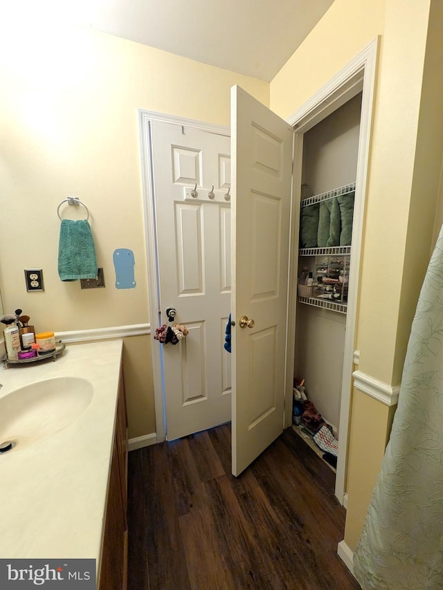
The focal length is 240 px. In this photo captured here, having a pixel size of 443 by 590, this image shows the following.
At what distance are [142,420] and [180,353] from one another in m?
0.53

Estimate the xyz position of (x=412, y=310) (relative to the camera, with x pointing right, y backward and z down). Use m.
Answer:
(0.64, -0.81, 0.05)

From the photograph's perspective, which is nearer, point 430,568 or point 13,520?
point 13,520

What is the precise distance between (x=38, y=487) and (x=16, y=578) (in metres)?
0.17

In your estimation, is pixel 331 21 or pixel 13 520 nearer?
pixel 13 520

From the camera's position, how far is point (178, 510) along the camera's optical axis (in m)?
1.26

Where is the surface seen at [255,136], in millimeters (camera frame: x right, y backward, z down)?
(170, -1216, -801)

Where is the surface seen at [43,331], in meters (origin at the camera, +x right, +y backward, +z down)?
(-0.98, -1.33, 0.20)

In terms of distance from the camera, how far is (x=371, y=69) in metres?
0.98

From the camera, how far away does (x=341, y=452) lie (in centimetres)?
127

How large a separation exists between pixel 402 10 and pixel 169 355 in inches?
70.0

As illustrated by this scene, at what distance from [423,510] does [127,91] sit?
7.18 feet

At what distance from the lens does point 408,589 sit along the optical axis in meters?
0.77

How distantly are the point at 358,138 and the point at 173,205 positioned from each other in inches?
47.5

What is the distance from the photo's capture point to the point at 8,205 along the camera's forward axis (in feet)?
3.93

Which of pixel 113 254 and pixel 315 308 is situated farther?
pixel 315 308

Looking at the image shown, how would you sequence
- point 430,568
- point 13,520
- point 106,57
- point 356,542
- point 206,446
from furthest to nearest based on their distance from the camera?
1. point 206,446
2. point 106,57
3. point 356,542
4. point 430,568
5. point 13,520

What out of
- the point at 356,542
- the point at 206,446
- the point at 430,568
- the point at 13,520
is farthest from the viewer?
the point at 206,446

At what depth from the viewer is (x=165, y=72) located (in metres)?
1.39

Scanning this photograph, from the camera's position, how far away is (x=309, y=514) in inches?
48.4

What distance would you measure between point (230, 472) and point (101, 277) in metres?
1.41

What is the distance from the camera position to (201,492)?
1348 mm

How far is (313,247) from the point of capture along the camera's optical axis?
1.67 metres
